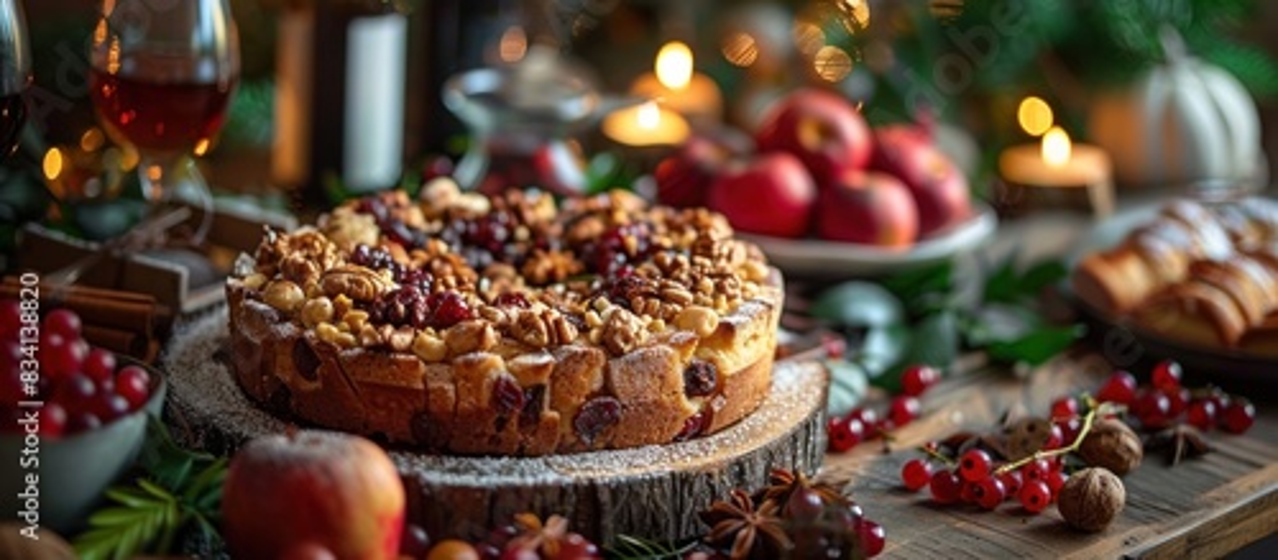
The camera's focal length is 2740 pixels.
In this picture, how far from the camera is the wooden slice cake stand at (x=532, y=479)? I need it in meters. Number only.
1.22
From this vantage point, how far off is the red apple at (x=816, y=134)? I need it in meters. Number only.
1.68
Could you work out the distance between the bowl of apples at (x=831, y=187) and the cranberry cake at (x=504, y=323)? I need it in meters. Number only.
0.46
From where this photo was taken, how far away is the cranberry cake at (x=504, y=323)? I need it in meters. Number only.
1.24
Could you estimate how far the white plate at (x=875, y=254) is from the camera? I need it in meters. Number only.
1.63
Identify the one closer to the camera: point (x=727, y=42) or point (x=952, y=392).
point (x=952, y=392)
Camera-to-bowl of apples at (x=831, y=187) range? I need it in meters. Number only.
1.66
